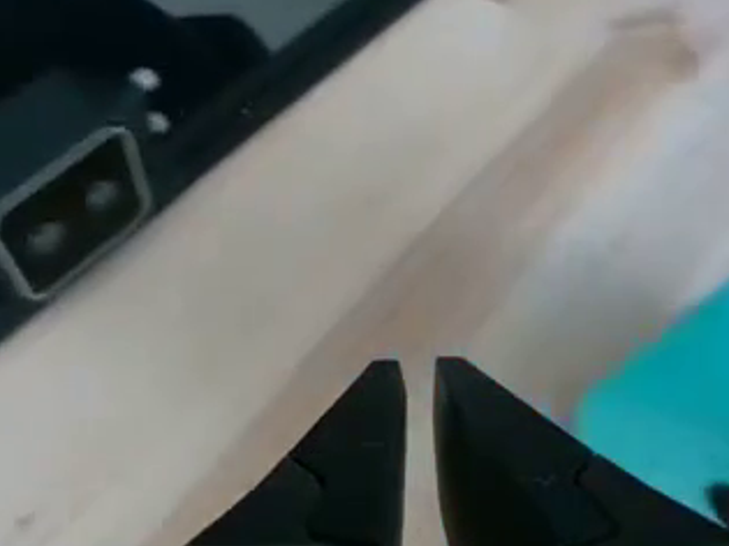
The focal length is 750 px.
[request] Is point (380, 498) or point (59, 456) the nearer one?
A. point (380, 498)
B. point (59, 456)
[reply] A.
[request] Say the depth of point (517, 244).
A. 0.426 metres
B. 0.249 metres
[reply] B.
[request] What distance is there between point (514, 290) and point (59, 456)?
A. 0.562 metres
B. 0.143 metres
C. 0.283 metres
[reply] B.
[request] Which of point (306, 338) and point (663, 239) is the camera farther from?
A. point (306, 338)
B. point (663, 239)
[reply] B.
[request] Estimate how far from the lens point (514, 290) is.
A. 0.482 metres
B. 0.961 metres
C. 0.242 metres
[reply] C.
